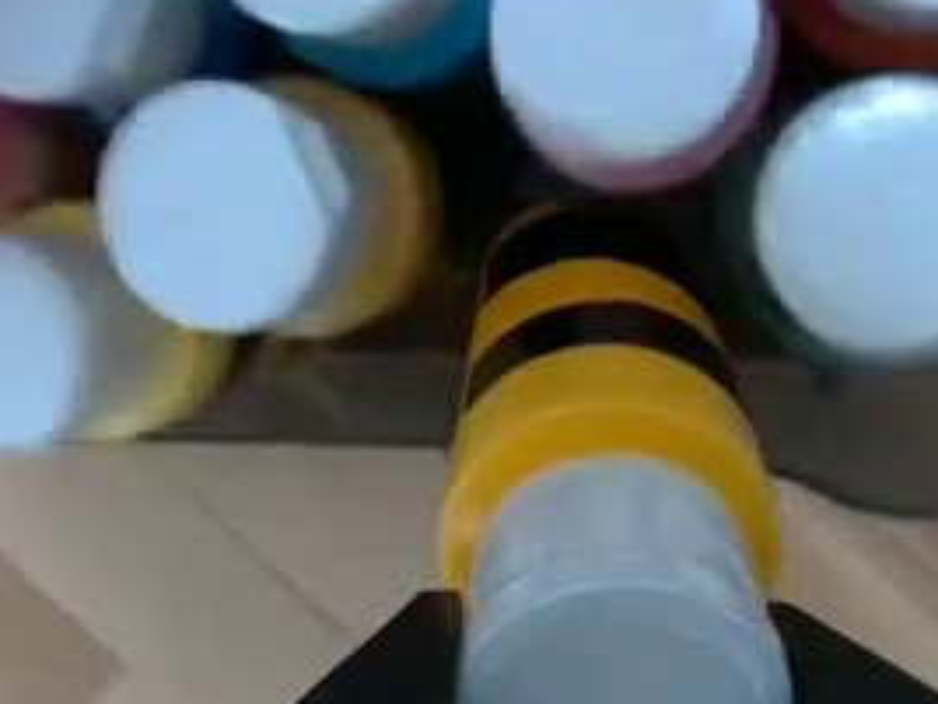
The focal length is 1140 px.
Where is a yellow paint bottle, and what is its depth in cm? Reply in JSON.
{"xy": [607, 527], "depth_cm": 9.0}
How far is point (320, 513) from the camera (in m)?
0.24
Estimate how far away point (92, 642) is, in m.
0.26
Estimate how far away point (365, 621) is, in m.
0.24
